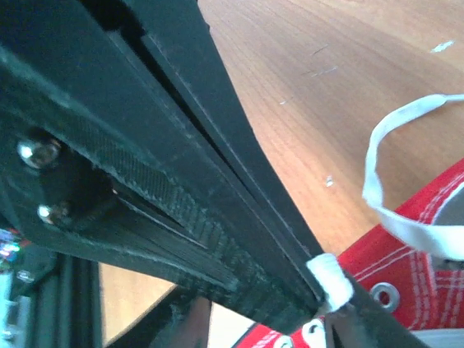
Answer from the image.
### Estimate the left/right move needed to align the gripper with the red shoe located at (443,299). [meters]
right by 0.056

